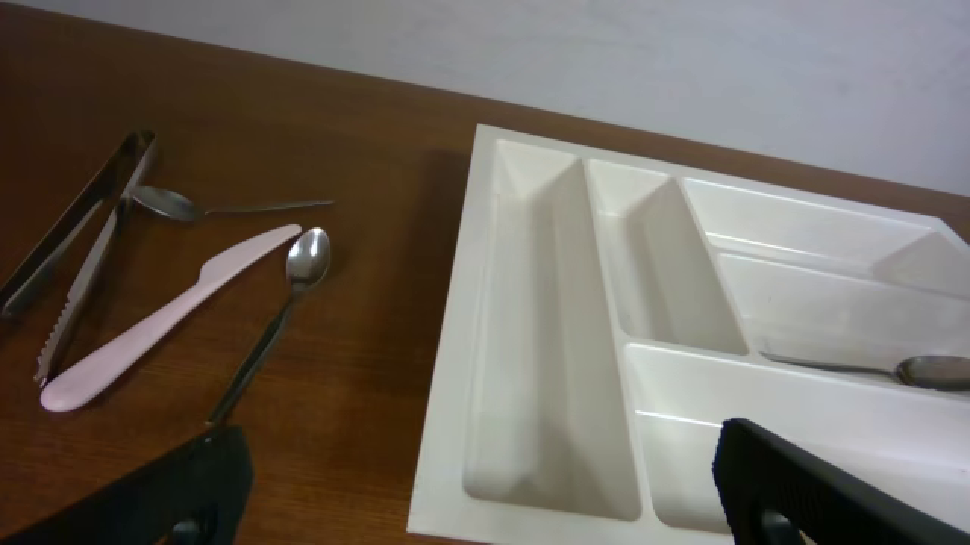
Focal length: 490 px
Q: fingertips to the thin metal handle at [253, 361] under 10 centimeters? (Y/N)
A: N.
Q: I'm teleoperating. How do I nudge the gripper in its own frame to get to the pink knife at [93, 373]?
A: Left by 18.9 centimeters, down by 7.4 centimeters and forward by 11.8 centimeters.
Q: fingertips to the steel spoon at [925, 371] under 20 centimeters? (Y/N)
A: N.
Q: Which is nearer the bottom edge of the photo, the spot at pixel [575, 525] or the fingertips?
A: The spot at pixel [575, 525].
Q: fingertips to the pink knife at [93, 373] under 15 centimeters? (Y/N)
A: N.
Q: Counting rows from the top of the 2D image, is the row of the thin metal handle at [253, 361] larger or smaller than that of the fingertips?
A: Smaller.
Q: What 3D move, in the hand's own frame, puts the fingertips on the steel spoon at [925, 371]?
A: Right by 31.0 centimeters, down by 14.2 centimeters and forward by 20.9 centimeters.
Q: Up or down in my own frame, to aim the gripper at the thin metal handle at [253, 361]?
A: Down.
